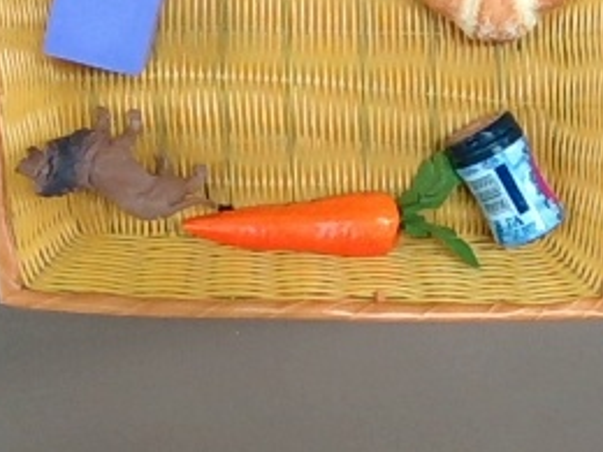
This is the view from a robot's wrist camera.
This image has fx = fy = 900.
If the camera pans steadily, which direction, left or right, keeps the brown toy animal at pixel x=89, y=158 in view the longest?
left
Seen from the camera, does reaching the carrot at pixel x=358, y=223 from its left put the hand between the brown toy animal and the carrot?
yes
